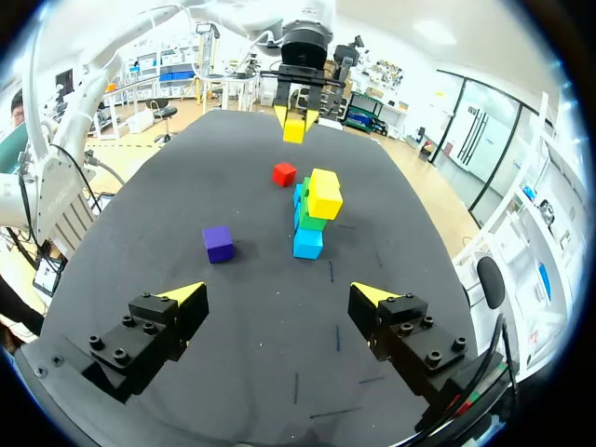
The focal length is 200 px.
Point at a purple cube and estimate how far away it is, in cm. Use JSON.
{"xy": [218, 239], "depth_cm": 21.1}
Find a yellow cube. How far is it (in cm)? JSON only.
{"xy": [326, 200], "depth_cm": 20.5}
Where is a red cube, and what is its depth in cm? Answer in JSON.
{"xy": [284, 172], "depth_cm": 34.1}
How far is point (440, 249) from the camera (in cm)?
31.4
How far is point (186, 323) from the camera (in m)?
0.072
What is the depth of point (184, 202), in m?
0.282
